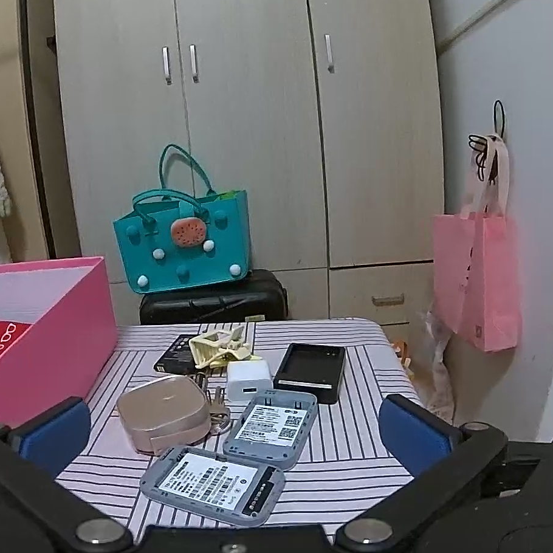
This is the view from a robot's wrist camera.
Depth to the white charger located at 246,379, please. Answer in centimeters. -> ~42.0 cm
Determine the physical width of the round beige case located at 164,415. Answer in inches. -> ~2.8 in
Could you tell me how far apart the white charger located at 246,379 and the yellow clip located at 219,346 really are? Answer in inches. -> ~2.1 in
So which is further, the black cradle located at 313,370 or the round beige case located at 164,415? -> The black cradle
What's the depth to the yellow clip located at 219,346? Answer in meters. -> ~0.459 m
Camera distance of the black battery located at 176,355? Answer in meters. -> ~0.496 m
